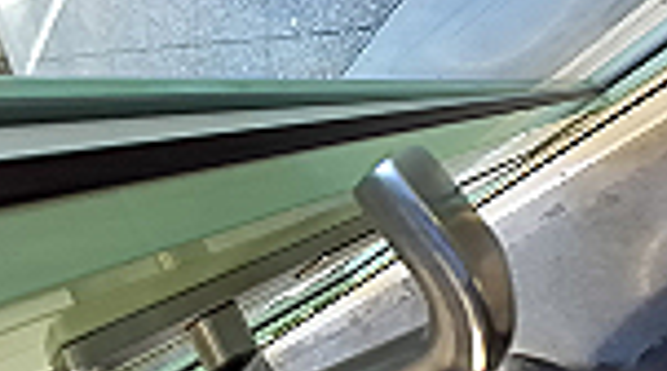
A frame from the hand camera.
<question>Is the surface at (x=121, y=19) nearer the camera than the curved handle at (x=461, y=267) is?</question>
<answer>no</answer>
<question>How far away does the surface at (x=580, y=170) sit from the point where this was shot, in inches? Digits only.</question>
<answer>40.0</answer>
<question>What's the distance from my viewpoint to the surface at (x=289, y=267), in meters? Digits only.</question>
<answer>0.249</answer>
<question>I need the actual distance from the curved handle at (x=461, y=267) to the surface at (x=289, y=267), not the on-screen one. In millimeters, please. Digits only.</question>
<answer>152</answer>
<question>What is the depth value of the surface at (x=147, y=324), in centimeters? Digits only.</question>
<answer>16.2</answer>
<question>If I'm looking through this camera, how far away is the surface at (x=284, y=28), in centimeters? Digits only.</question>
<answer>114.7</answer>
